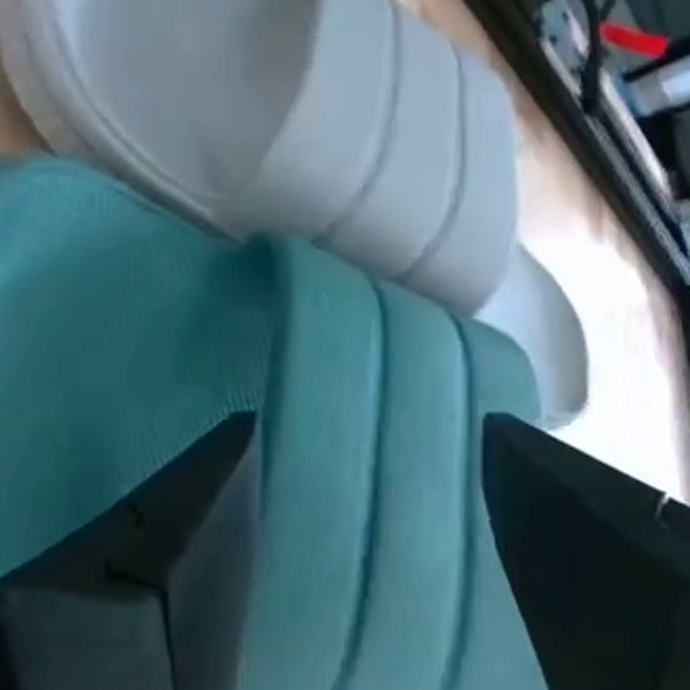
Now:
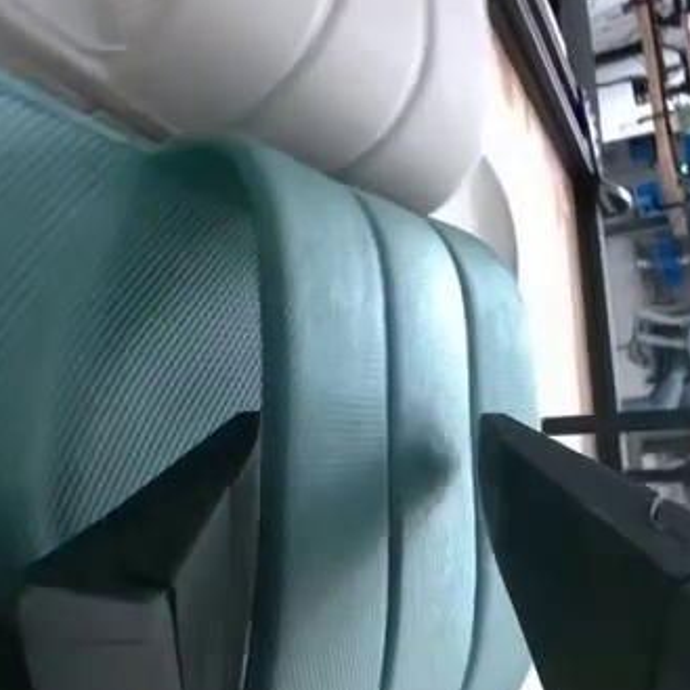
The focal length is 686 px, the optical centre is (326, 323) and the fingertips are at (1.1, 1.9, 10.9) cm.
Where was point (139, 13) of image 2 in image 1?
[236, 175]
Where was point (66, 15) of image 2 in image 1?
[185, 175]
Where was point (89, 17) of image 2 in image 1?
[202, 176]
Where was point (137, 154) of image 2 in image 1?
[218, 248]
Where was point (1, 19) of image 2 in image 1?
[143, 178]
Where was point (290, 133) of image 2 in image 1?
[351, 251]
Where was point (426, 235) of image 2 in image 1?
[435, 316]
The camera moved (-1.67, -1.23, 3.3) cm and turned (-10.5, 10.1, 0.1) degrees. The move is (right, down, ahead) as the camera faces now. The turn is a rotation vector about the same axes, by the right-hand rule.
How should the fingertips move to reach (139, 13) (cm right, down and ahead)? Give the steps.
Same point in image 1: (236, 175)
Lens distortion: small
Without the rotation = (236, 175) rotated by (10.5, -10.1, -0.1) degrees = (98, 27)
Parallax in x = 98 - 139 = -41 px
Pixels from centre = 98 - 326 = -228 px
Depth = (focal length * move right - pixels from centre * move ahead) / parallax = (686 * (-1.67) - (-228) * 3.3) / (-41) = (-1145.62 - (-752.4)) / (-41) = -393.22 / (-41) = 9.6 cm
Right of the camera = (x - centre x) * depth / focal length = (139 - 326) * 9.6 / 686 = -2.6 cm
Down from the camera = (y - centre y) * depth / focal length = (13 - 323) * 9.6 / 686 = -4.3 cm
Offset = (right, down, depth) - fingertips = (-2.6, -4.3, 9.6) - (1.1, 1.9, 10.9) = (-3.7, -6.2, -1.3) cm
Is that point where the fingertips would close? no
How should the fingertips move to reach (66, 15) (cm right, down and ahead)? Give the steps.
Same point in image 1: (185, 175)
Lens distortion: small, but there's too little parallax to triangulate reliably
Estimated depth ~ 10.1 cm
Right of the camera = (x - centre x) * depth / focal length = (66 - 326) * 10.1 / 686 = -3.8 cm
Down from the camera = (y - centre y) * depth / focal length = (15 - 323) * 10.1 / 686 = -4.5 cm
Offset = (right, down, depth) - fingertips = (-3.8, -4.5, 10.1) - (1.1, 1.9, 10.9) = (-4.9, -6.4, -0.8) cm
Is that point where the fingertips would close? no
